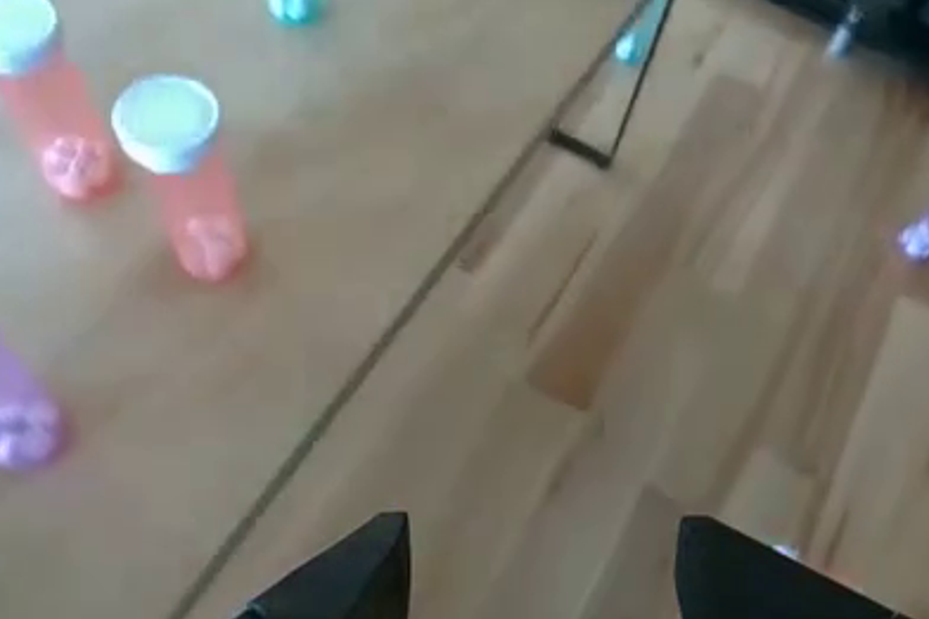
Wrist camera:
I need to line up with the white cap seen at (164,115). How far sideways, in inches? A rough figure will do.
Close to 4 inches left.

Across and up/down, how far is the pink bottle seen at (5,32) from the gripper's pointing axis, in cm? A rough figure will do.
Go 14 centimeters left and 8 centimeters up.

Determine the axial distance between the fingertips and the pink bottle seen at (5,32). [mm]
That'd be 130 millimeters.

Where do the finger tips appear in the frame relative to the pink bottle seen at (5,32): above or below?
The finger tips appear below the pink bottle seen at (5,32) in the frame.

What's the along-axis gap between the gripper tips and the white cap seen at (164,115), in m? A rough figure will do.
Looks like 0.11 meters.

